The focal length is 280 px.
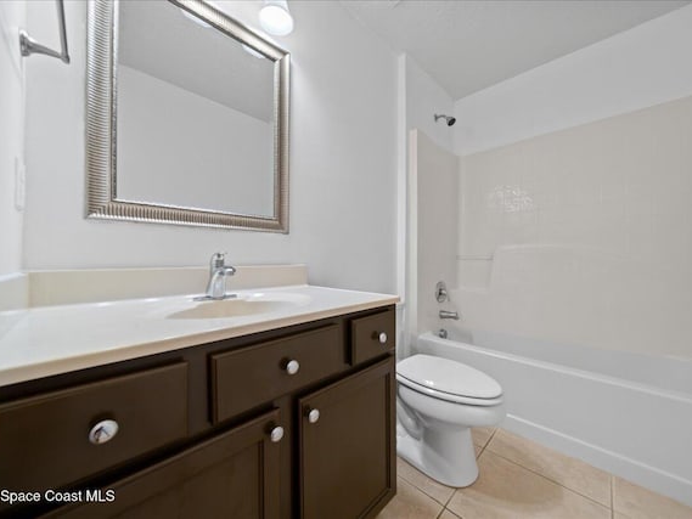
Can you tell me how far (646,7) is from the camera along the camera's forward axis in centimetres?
157

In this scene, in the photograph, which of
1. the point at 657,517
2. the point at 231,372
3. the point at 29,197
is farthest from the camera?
the point at 657,517

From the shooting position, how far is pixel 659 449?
119cm

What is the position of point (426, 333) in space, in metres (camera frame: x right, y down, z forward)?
(0.53, 0.49, 1.90)

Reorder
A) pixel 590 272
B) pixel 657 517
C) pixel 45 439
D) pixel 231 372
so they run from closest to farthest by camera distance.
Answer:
pixel 45 439
pixel 231 372
pixel 657 517
pixel 590 272

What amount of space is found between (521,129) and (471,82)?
521 mm

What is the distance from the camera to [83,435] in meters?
0.38

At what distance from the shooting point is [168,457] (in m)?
0.46

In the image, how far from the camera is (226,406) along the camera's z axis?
525 millimetres

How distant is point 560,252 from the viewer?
1928 mm

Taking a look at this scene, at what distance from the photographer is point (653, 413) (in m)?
1.20

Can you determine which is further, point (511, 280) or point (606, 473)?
point (511, 280)

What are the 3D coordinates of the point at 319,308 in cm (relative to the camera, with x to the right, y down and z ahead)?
(-7, 12, 72)

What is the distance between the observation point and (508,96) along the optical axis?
217cm

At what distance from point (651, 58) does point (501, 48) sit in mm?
797

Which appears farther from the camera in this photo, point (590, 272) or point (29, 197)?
point (590, 272)

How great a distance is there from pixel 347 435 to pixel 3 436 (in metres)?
0.68

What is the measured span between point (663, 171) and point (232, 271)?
230 centimetres

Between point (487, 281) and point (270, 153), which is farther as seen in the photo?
point (487, 281)

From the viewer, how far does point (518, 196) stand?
6.97 ft

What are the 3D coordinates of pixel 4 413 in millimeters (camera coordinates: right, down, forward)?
(-394, 177, 318)

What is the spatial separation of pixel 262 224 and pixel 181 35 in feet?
2.22

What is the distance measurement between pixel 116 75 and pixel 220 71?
1.16 feet
